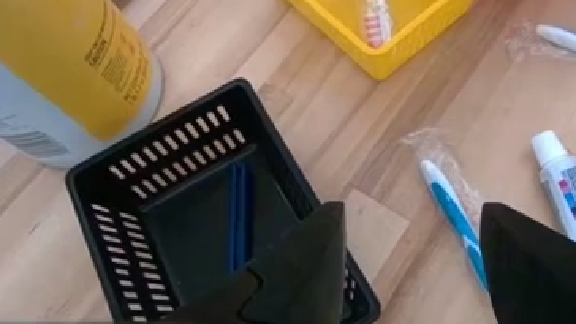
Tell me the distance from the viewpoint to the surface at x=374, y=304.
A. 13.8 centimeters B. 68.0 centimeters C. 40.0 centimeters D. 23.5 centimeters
D

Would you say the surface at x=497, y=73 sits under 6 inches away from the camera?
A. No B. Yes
A

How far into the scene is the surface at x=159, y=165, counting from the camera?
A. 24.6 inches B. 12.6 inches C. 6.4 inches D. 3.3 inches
B

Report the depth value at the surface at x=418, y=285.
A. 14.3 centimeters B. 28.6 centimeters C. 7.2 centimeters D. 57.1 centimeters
B

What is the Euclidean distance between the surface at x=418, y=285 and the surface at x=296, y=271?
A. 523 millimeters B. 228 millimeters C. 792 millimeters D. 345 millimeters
B

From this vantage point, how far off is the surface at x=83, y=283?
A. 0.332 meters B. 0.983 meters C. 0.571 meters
A

